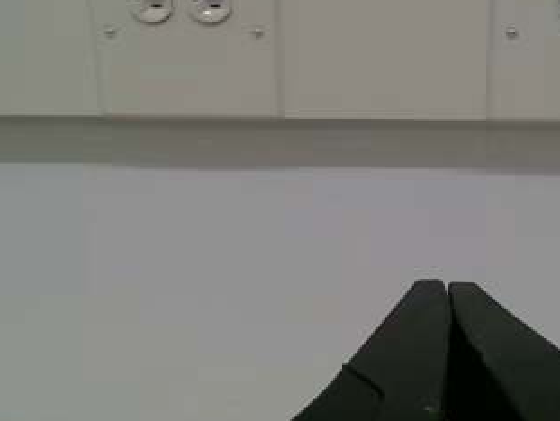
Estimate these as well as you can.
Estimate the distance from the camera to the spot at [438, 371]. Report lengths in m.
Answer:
About 0.073 metres
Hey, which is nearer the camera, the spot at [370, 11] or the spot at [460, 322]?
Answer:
The spot at [460, 322]
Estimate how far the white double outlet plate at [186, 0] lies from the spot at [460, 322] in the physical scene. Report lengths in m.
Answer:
About 0.416 metres
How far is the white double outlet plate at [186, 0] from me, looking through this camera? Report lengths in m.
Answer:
About 0.465 metres
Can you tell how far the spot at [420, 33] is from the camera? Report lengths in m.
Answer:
About 0.446 metres
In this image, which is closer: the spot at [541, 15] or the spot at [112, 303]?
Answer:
The spot at [541, 15]
